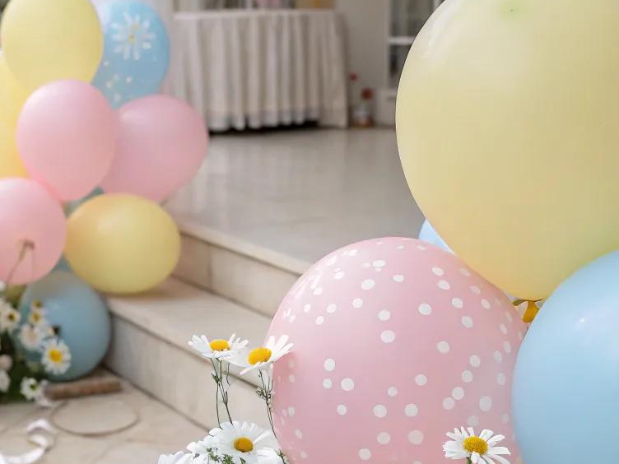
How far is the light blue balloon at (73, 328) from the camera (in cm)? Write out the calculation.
Opposite edges: (48, 275), (97, 368)
True size ≈ 33.8 cm
Size in pixels = √((97 - 48)² + (368 - 275)²) = 105 px
Focal length ≈ 1150 px
Distance from the camera = focal length × true size / size in pixels = 1150 × 33.8 / 105 = 370.2 cm
